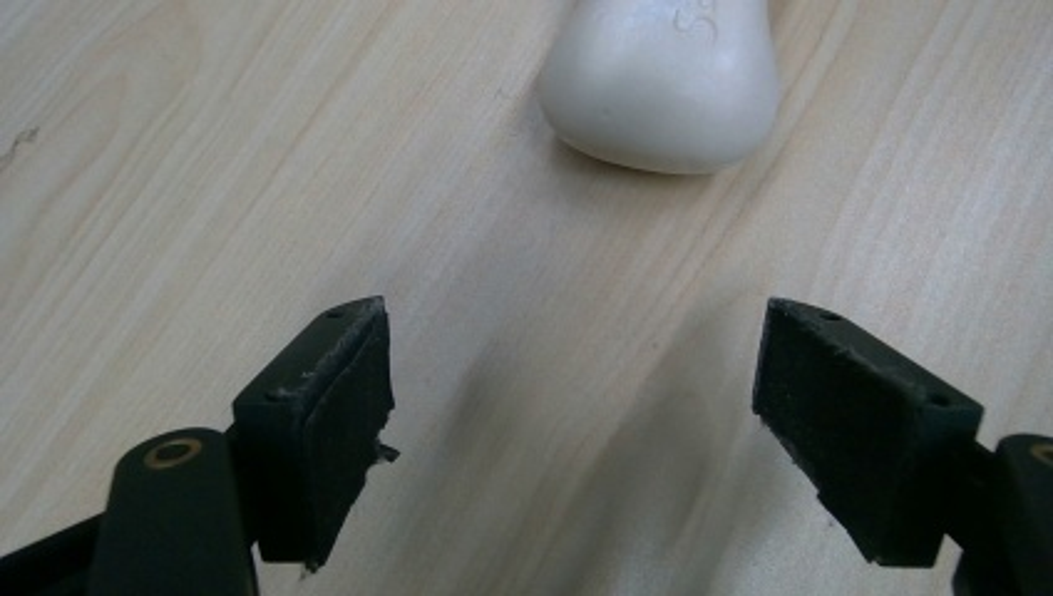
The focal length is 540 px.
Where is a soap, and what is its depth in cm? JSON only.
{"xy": [659, 73], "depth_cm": 10.8}
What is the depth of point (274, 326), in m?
0.138
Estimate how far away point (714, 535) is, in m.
0.119
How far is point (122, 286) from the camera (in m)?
0.145
